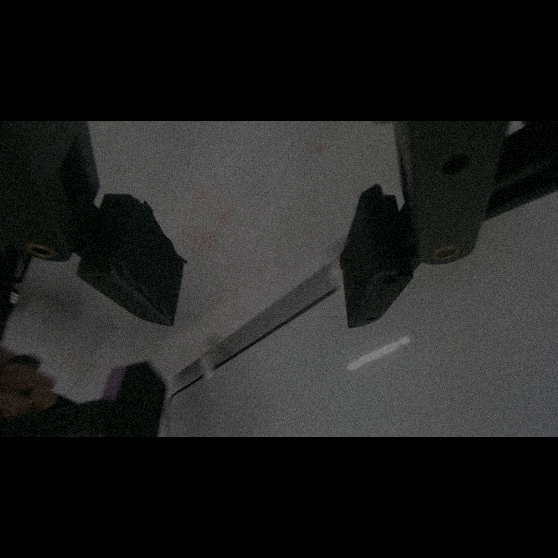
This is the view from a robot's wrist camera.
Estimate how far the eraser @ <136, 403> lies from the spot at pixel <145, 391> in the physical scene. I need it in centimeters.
1.1 centimetres
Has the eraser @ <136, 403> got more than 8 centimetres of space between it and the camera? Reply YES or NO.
YES
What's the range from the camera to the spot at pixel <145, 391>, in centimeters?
21.9 centimetres
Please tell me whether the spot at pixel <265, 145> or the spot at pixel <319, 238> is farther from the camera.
the spot at pixel <319, 238>
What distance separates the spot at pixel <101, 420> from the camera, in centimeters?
19.4 centimetres
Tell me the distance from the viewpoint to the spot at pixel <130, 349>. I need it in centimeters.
33.8 centimetres
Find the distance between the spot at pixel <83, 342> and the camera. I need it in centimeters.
34.6 centimetres
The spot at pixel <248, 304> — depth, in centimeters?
26.0 centimetres
